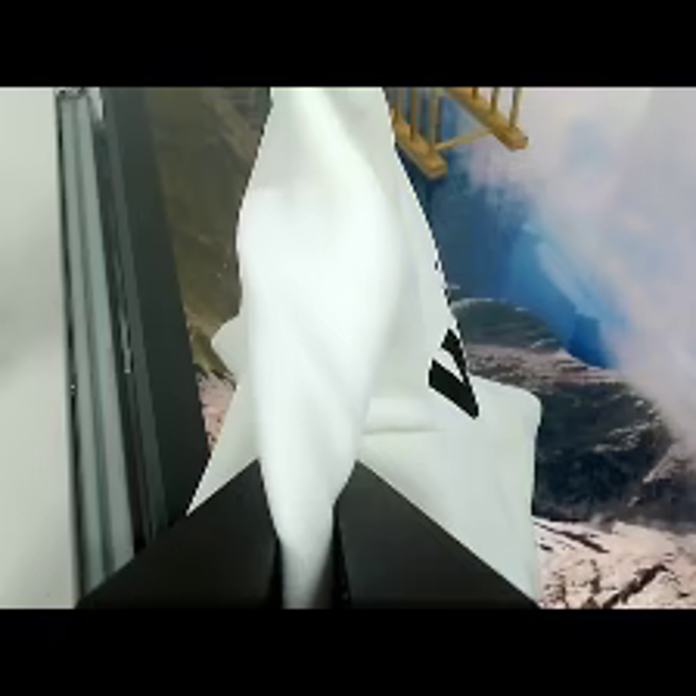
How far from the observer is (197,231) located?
2.569 ft

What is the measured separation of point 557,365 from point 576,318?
6.1cm

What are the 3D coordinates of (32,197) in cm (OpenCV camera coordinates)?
(-31.7, -22.1, 83.9)

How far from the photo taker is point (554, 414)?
0.606m

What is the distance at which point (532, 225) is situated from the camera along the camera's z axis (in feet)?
2.484

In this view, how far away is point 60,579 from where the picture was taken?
1.721 feet

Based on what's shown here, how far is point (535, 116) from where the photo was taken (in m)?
0.885

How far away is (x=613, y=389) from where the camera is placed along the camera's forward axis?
0.614 m

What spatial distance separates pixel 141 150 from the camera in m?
0.896

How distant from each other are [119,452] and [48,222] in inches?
13.66

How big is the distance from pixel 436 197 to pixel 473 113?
0.160 metres

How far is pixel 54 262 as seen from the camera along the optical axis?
75.9cm

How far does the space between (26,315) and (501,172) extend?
21.42 inches

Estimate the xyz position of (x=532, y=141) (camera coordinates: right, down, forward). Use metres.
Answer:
(0.276, -0.292, 0.852)

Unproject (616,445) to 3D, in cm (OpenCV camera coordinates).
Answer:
(25.6, 4.9, 57.8)

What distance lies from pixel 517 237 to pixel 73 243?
477mm

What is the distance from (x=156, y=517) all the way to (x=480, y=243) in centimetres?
43.7

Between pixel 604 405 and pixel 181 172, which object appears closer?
pixel 604 405

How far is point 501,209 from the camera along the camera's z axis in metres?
0.777

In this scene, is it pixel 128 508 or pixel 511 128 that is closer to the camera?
pixel 128 508

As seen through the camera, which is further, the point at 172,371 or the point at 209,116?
the point at 209,116
